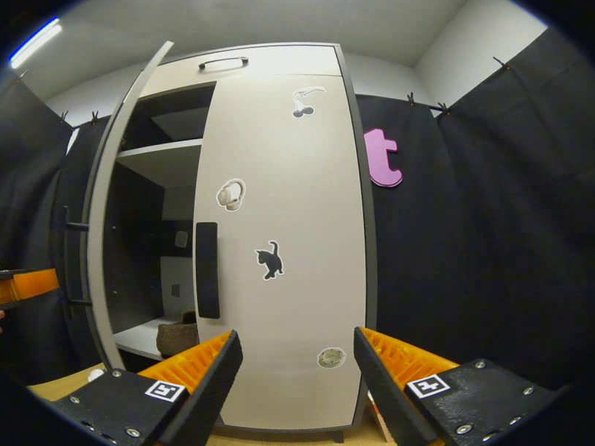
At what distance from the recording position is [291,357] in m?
0.294

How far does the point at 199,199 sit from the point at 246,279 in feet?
0.494

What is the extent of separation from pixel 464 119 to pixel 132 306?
1.467 meters

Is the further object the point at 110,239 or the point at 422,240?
the point at 422,240

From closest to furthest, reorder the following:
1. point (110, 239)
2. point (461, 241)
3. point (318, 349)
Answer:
point (318, 349) < point (110, 239) < point (461, 241)

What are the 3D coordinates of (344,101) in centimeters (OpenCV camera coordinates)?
(8.7, -25.0, 36.7)

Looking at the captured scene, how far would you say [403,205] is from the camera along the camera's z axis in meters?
0.849

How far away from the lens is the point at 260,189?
333 millimetres

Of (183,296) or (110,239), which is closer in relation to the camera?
(110,239)

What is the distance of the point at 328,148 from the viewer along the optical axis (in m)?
0.347

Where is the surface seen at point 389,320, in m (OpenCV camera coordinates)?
(0.341, 0.410, 0.755)

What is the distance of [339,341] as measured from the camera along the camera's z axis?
29.8cm

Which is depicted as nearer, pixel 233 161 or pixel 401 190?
pixel 233 161

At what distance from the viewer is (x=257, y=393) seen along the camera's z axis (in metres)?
0.282

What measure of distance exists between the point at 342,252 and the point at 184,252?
0.511 meters

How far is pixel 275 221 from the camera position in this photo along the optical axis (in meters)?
0.324

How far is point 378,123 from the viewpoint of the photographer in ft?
3.090

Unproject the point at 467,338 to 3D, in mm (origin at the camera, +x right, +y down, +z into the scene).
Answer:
(689, 528, 647)

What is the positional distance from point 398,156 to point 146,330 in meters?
1.115

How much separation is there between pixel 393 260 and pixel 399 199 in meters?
0.273

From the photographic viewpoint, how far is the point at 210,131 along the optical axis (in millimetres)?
353

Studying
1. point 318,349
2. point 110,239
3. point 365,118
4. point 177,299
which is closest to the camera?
point 318,349

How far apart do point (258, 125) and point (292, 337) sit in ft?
1.235
